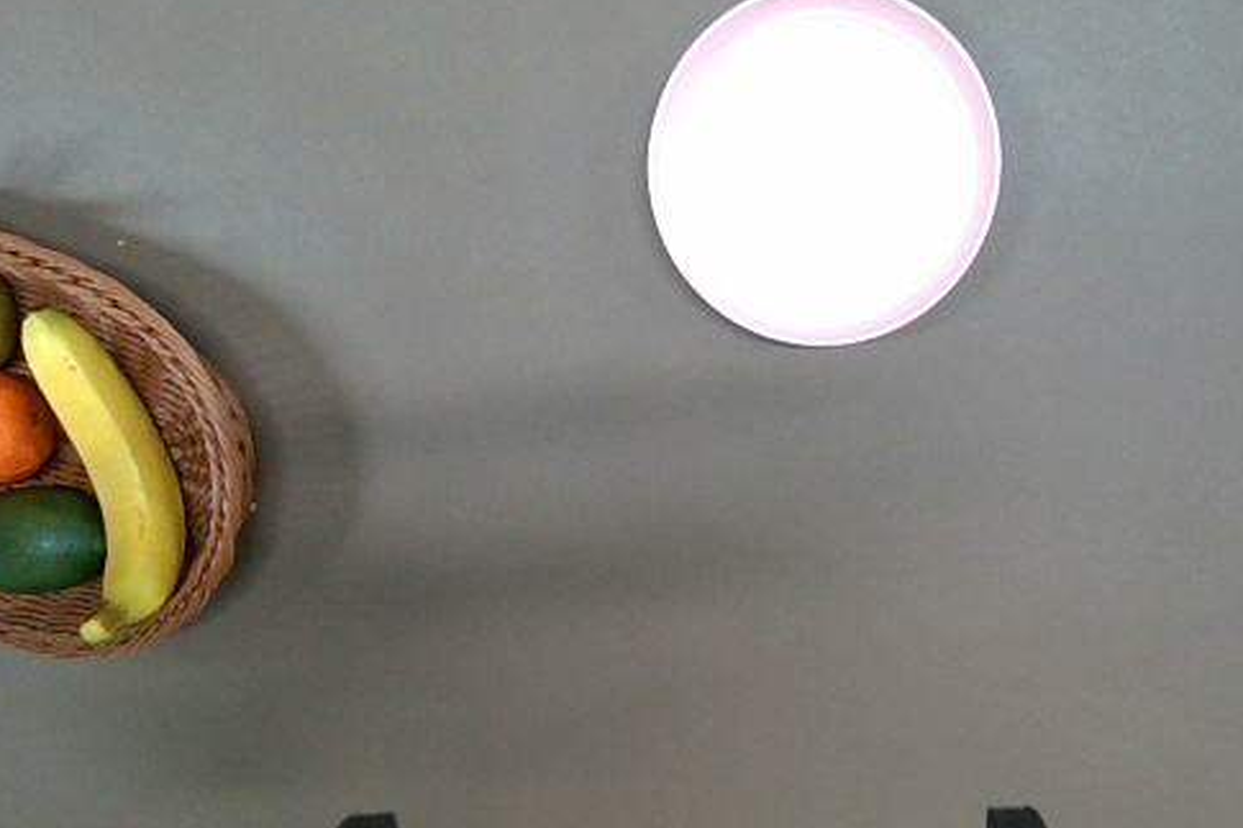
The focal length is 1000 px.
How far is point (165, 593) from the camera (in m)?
0.594
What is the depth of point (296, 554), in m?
0.651
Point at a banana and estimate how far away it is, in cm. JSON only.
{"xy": [111, 470], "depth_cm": 58.5}
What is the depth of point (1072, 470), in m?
0.608
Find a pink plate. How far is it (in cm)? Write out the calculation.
Position in the image: (823, 160)
Edges: (647, 164), (1000, 164)
Size in pixels = 1000 - 647 = 353 px
True size: about 19.8 cm
Depth = focal length * true size / size in pixels = 1000 * 19.8 / 353 = 56.1 cm
